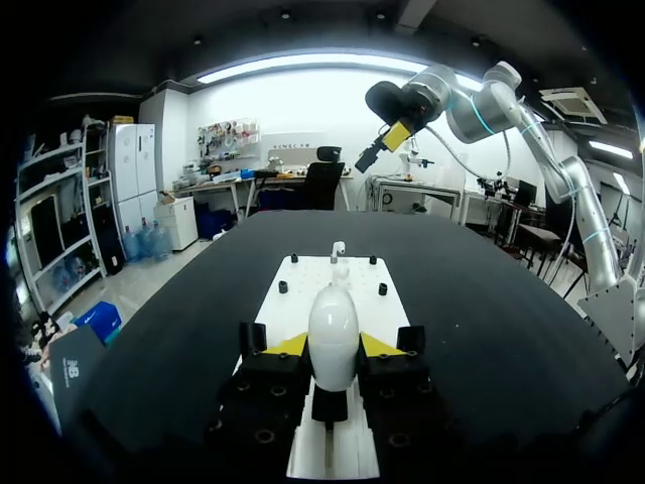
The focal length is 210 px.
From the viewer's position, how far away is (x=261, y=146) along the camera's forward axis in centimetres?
270.0

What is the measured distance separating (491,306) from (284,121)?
3229mm

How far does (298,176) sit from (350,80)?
1753 mm

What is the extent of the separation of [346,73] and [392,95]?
10.343ft

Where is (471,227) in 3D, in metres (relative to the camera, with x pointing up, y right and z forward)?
(0.450, 2.259, 3.073)

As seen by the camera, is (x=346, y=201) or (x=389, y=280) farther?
(x=346, y=201)

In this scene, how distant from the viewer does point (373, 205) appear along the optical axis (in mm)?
2543

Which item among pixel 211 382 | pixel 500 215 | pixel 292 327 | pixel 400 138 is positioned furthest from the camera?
pixel 500 215

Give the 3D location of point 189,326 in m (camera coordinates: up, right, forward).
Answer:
(-0.082, -0.167, 0.189)

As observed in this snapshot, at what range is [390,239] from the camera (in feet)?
1.48

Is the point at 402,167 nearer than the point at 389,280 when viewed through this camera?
No

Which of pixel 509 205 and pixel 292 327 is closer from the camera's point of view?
pixel 292 327

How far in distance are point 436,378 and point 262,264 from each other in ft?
0.95

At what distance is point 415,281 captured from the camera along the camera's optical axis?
29.4 centimetres

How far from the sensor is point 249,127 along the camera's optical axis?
256.6 cm

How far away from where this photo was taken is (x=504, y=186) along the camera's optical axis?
7.877 feet

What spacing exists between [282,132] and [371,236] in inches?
113.96

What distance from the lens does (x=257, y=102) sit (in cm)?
244.9

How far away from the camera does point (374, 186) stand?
2.37 metres

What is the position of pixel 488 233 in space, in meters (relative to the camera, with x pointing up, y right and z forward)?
(0.355, 2.607, 3.001)

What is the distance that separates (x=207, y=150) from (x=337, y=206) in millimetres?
2350

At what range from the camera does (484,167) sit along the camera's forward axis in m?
2.67

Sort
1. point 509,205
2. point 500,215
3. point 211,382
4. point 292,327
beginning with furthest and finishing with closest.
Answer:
point 500,215 > point 509,205 > point 292,327 > point 211,382
